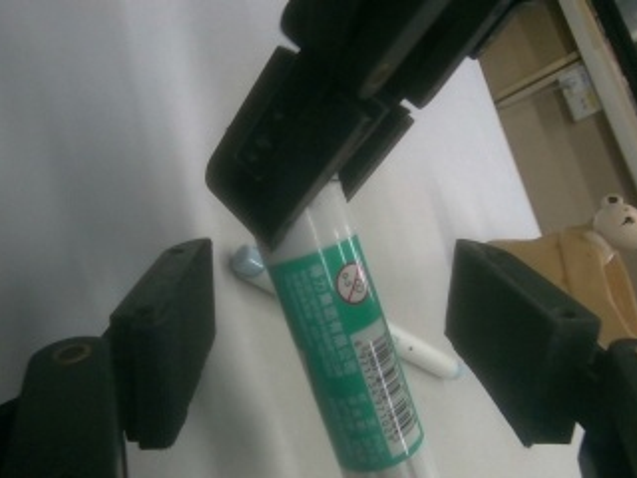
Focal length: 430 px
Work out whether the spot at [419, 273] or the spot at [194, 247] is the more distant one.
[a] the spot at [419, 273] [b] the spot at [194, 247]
[a]
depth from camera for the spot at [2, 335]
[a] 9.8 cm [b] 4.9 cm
[a]
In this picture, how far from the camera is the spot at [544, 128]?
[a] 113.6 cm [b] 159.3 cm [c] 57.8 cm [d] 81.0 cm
[b]
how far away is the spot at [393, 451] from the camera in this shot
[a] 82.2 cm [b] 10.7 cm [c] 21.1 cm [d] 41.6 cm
[b]
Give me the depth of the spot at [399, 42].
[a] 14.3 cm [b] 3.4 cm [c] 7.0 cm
[c]
